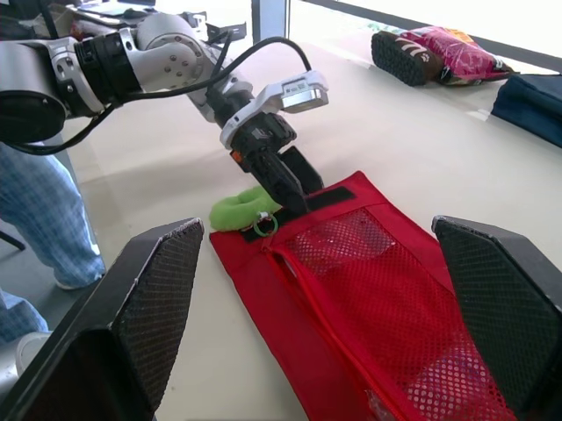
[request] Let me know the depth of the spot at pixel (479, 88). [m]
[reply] 0.647 m
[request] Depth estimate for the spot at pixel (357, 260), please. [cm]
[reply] 30.5 cm
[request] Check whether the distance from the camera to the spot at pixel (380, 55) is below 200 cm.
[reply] yes
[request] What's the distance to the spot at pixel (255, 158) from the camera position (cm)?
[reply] 33.0 cm
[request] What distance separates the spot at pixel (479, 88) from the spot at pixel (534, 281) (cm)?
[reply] 71.5 cm
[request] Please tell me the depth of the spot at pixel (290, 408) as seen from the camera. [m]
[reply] 0.224 m
